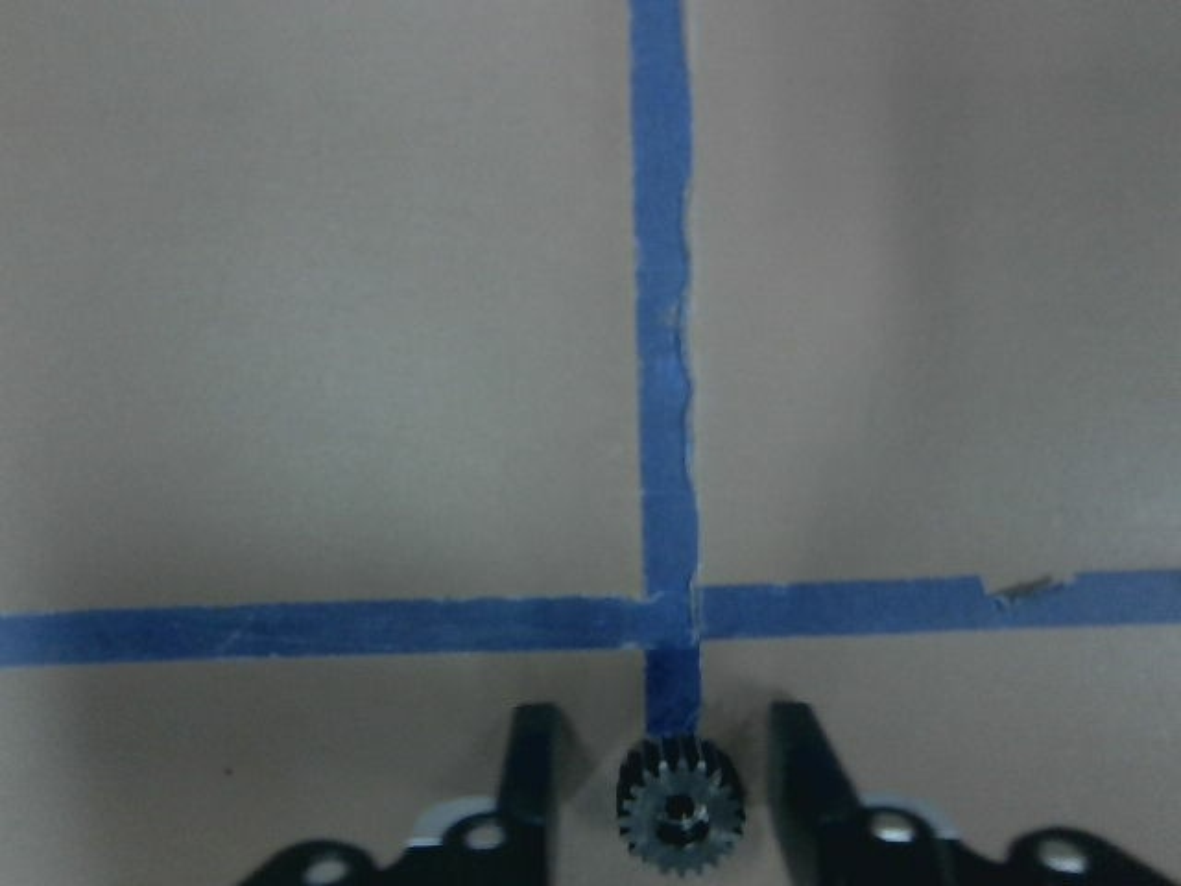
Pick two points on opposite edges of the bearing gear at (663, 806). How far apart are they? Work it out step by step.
True span ≈ 2.2 cm
Edges: (617, 811), (740, 800)
Span in pixels = √((740 - 617)² + (811 - 800)²) = 123 px
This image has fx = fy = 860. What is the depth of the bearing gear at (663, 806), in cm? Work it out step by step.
Depth = focal length · true span / span in pixels = 860 · 2.2 / 123 = 15.4 cm
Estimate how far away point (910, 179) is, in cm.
14.0
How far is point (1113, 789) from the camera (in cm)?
16.4
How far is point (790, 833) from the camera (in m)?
0.13
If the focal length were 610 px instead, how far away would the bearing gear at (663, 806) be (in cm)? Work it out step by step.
Depth = focal length · true span / span in pixels = 610 · 2.2 / 123 = 10.9 cm
